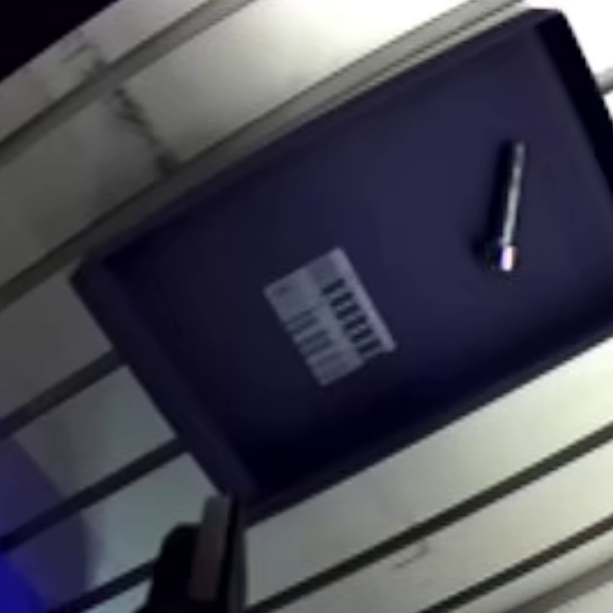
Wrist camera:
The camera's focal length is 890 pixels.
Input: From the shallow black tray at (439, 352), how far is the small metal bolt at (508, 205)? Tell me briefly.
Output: Roughly 7.0 centimetres in a straight line.
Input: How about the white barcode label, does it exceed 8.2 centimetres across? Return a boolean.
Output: false
